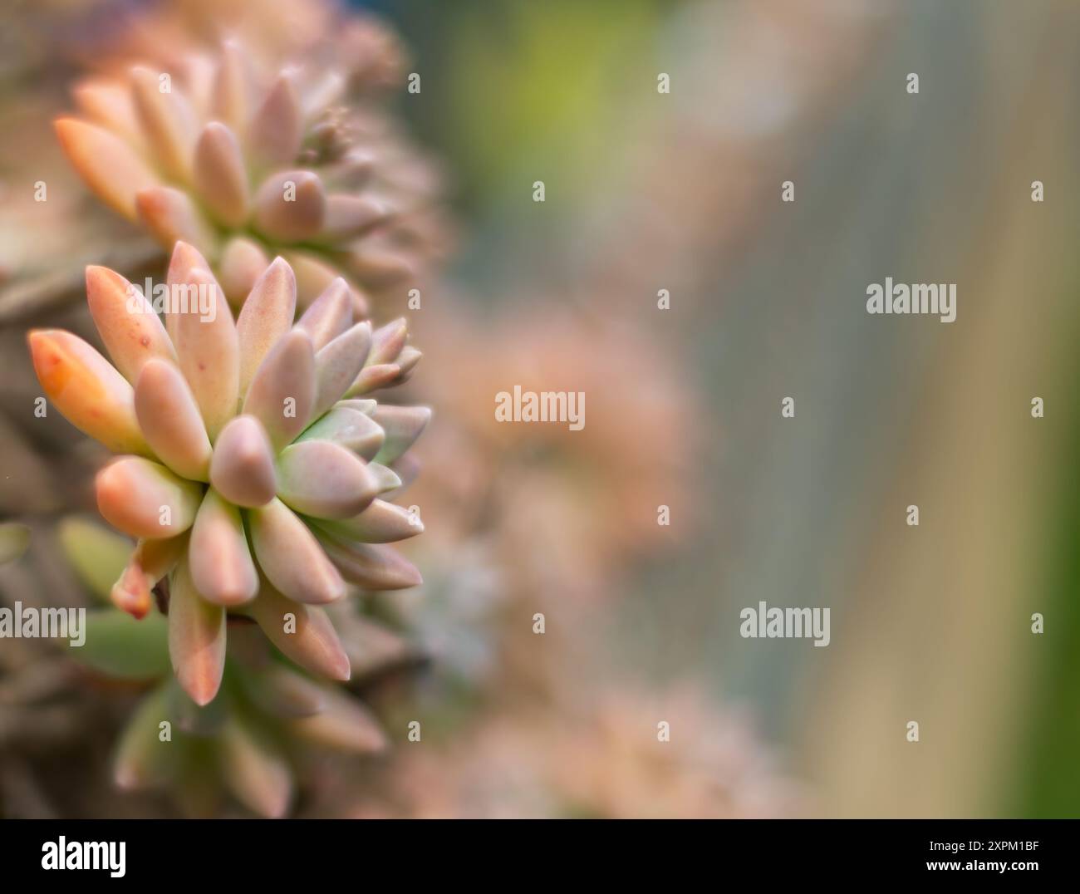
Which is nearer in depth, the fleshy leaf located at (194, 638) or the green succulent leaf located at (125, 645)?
The fleshy leaf is nearer.
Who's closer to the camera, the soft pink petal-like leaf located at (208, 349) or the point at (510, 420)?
That's the soft pink petal-like leaf located at (208, 349).
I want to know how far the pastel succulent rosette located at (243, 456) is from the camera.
18.3cm from the camera.
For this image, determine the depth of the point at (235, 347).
Depth: 19.4cm.
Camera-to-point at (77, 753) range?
The camera is 26.6cm from the point at (77, 753).
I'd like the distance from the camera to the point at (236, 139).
It's roughly 22.8cm from the lens.
